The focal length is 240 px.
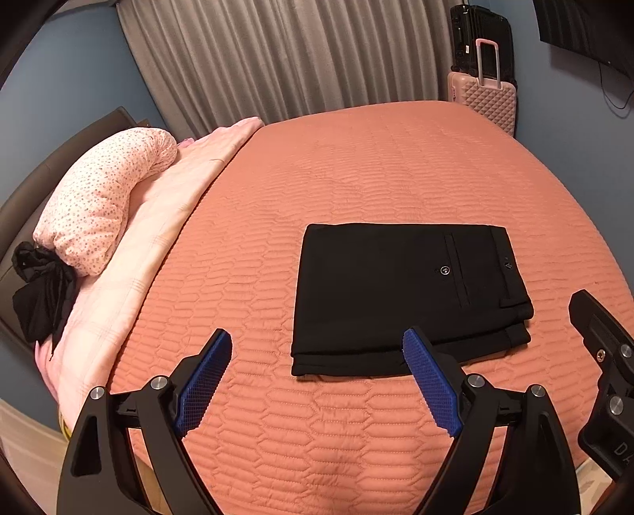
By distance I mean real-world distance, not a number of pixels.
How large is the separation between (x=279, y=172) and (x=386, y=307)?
0.530 metres

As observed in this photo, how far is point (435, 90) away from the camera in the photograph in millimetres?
1224

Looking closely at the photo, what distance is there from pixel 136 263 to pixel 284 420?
1.704ft

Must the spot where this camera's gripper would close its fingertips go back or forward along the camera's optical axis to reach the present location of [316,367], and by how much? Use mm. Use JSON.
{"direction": "forward", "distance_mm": 143}

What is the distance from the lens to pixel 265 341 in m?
0.317

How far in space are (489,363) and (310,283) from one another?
27.0 centimetres

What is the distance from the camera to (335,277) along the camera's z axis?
358 mm

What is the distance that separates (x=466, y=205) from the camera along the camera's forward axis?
419 millimetres

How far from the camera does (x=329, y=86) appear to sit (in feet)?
4.271

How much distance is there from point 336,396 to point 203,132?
2004mm

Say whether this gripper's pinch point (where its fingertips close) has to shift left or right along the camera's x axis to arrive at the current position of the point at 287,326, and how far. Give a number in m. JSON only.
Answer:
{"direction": "left", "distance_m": 0.042}

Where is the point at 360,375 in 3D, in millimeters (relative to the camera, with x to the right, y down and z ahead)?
(47, 122, 262)

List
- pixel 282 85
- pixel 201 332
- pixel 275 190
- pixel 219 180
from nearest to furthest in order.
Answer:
pixel 201 332
pixel 275 190
pixel 219 180
pixel 282 85

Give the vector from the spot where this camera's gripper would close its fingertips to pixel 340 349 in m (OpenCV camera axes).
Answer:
(0.025, 0.059, 0.147)

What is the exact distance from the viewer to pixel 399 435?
0.212 metres

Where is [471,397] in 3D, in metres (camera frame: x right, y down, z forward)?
(0.051, 0.043, 0.063)

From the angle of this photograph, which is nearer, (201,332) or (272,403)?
(272,403)

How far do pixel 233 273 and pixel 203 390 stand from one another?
0.368 meters

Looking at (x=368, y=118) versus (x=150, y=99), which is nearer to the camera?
(x=368, y=118)

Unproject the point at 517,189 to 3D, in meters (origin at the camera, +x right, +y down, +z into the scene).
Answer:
(0.463, -0.185, 0.420)

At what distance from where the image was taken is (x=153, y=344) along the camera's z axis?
0.353 metres

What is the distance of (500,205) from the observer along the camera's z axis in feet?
1.302

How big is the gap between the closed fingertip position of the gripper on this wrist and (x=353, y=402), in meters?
0.170

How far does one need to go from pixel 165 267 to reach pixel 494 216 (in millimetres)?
712

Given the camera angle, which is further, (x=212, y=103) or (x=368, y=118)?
(x=212, y=103)

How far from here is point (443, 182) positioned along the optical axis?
1.580 feet

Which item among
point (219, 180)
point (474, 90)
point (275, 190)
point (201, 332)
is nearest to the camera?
point (201, 332)
